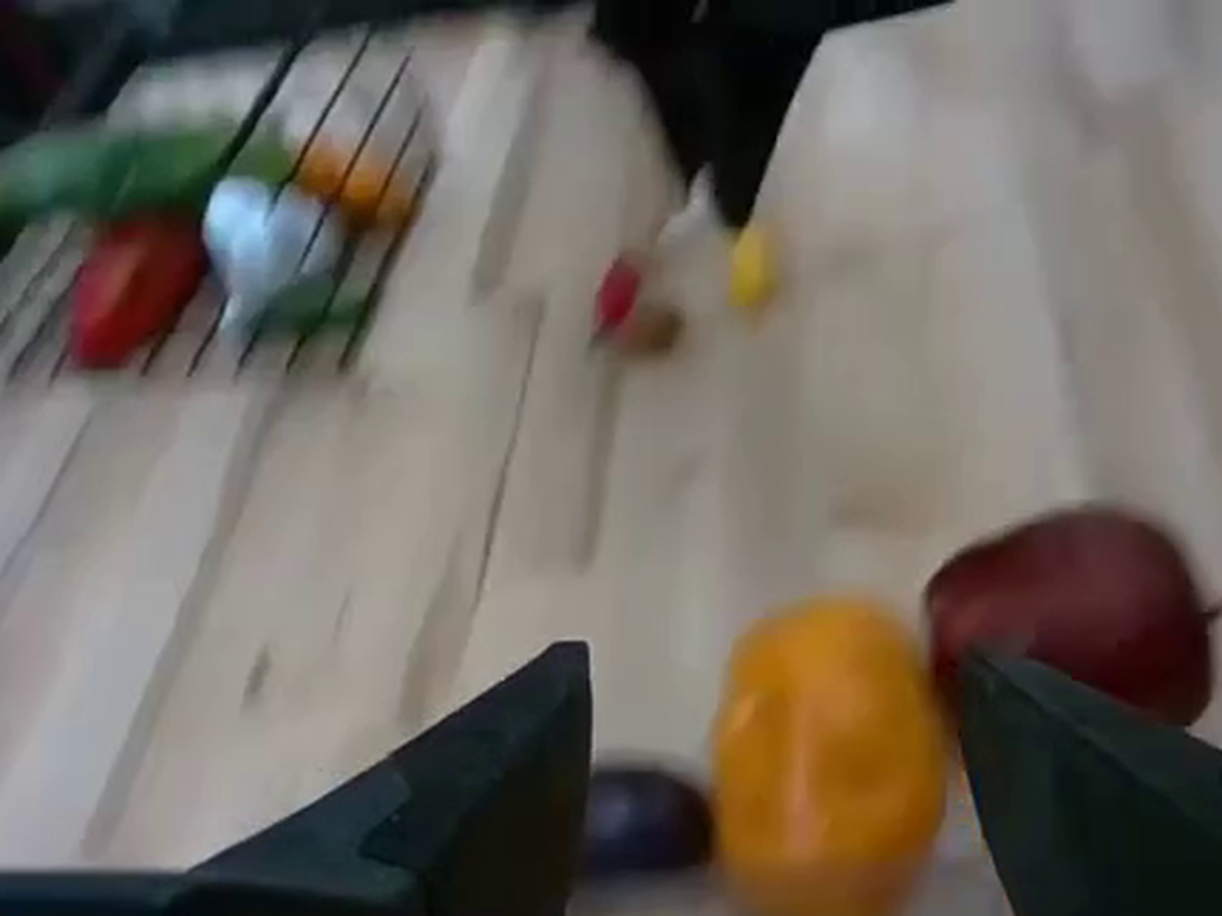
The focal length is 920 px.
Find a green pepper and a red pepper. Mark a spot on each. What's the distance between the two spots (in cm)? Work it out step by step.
Green pepper: pixel (97, 171), depth: about 44.9 cm
Red pepper: pixel (140, 273), depth: about 46.5 cm
Difference in the image plane: about 4.8 cm
Depth difference = 46.5 - 44.9 = 1.6 cm
Total distance = sqrt(difference in the image plane^2 + depth difference^2) = sqrt(4.8^2 + 1.6^2) = 5.1 cm
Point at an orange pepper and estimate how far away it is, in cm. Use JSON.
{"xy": [829, 738], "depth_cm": 23.2}
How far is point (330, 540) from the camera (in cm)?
37.8
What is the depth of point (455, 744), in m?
0.078
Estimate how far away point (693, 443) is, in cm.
37.1
